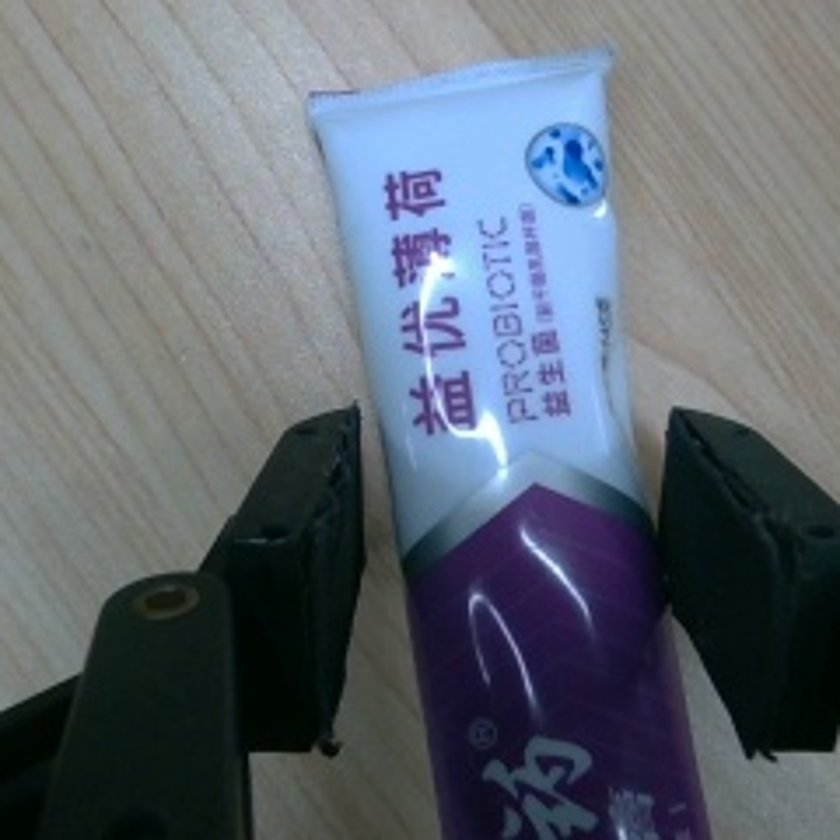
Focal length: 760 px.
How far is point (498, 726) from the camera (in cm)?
8.9
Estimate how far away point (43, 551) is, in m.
0.112
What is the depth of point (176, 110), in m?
0.120
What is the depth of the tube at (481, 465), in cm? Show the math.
Actual size ≈ 3.1 cm
Edges: (390, 477), (633, 446)
Size in pixels = √((633 - 390)² + (477 - 446)²) = 245 px
Depth = focal length × actual size / size in pixels = 760 × 3.1 / 245 = 9.6 cm
